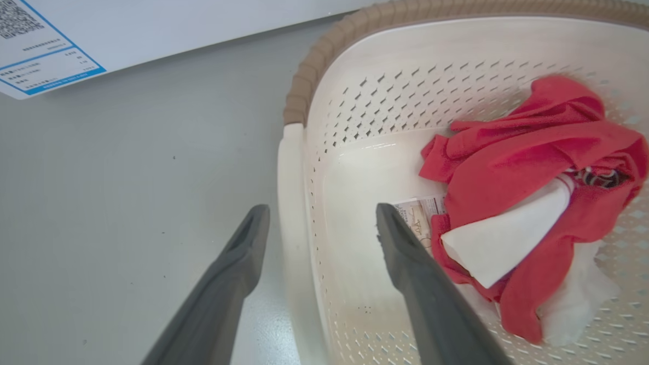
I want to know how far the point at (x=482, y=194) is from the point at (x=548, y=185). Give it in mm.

Looks like 46 mm.

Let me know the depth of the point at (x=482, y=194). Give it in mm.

It's 210 mm away.

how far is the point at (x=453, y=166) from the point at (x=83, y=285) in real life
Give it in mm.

It's about 351 mm.

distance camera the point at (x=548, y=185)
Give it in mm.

The camera is 193 mm from the point at (x=548, y=185).

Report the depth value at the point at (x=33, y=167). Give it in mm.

Roughly 235 mm from the viewpoint.

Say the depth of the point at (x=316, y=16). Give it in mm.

That's 241 mm.

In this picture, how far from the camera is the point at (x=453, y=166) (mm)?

Depth: 244 mm.

